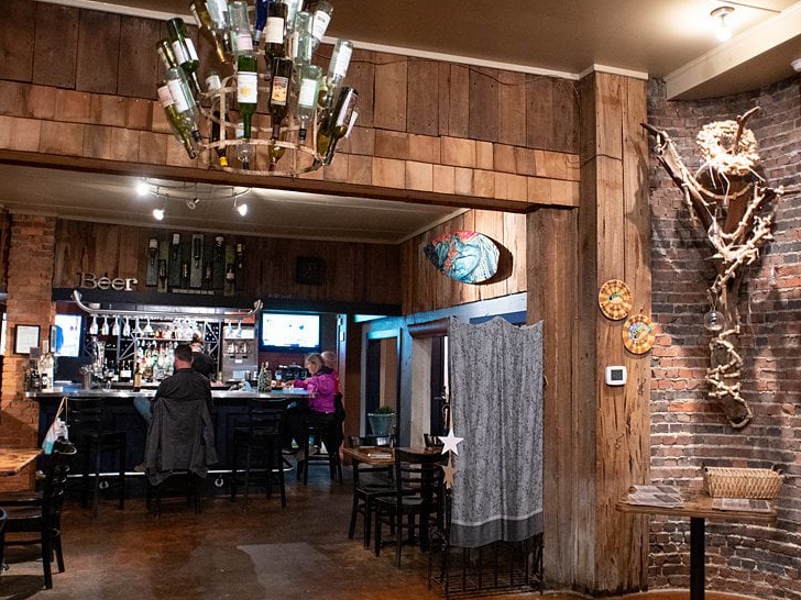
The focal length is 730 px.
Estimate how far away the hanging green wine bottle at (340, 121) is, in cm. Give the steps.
Opposite edges: (357, 91), (318, 155)
Real size ≈ 33.7 cm
Size in the image = sqrt((357 - 318)^2 + (155 - 91)^2) = 75 px
Depth = focal length * real size / size in the image = 730 * 33.7 / 75 = 328.0 cm
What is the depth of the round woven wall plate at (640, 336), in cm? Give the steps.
Opposite edges: (639, 312), (639, 355)
Real size ≈ 29.8 cm
Size in the image = 355 - 312 = 43 px
Depth = focal length * real size / size in the image = 730 * 29.8 / 43 = 505.9 cm
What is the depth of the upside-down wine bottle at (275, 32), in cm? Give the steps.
Opposite edges: (276, 2), (272, 62)
Real size ≈ 23.6 cm
Size in the image = sqrt((276 - 272)^2 + (62 - 2)^2) = 60 px
Depth = focal length * real size / size in the image = 730 * 23.6 / 60 = 287.1 cm
